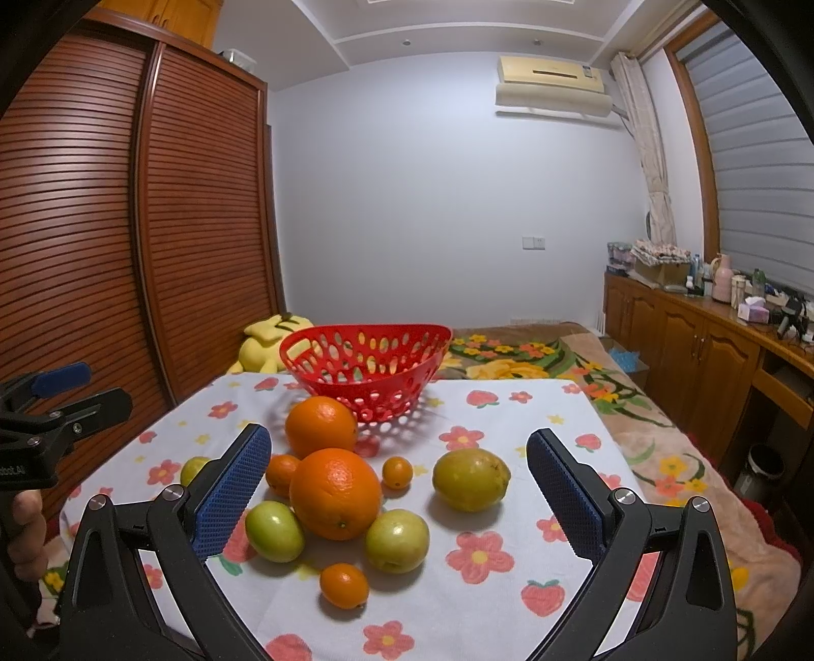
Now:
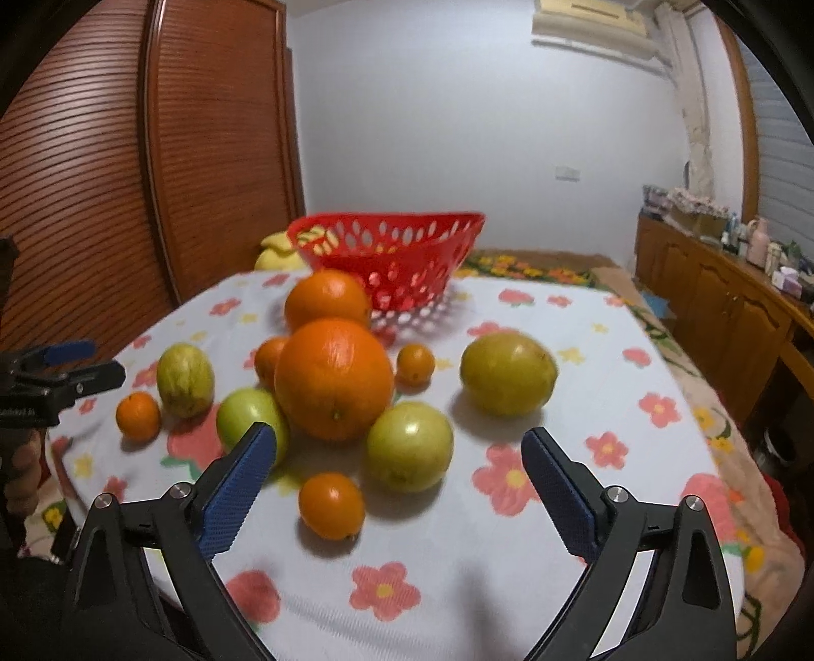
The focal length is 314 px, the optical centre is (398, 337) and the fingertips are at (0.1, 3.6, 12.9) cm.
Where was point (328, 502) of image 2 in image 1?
[342, 583]
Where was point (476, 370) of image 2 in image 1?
[444, 481]
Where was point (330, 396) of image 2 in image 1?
[337, 512]
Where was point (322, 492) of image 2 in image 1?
[337, 577]
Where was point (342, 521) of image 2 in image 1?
[353, 596]
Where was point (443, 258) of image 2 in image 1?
[417, 379]
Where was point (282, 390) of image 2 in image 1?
[297, 503]
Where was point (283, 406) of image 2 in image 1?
[298, 514]
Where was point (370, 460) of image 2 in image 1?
[368, 554]
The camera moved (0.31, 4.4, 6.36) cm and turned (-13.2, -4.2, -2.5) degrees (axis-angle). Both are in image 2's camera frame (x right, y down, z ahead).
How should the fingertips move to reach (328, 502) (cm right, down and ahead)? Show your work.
Same point in image 1: (342, 583)
Lens distortion: too large to triangulate
Depth by eye ≈ 13.3 cm
Right of the camera ≈ -3.3 cm
Down from the camera ≈ 7.9 cm
Offset = (right, down, depth) - fingertips = (-3.3, 7.9, 13.3) - (0.1, 3.6, 12.9) = (-3.4, 4.3, 0.4) cm
Between the fingers? no
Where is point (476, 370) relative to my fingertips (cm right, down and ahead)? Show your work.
Same point in image 1: (444, 481)
Lens distortion: too large to triangulate
Depth by eye ≈ 20.0 cm
Right of the camera ≈ 5.1 cm
Down from the camera ≈ 2.2 cm
Offset = (right, down, depth) - fingertips = (5.1, 2.2, 20.0) - (0.1, 3.6, 12.9) = (5.0, -1.4, 7.1) cm
Between the fingers? no
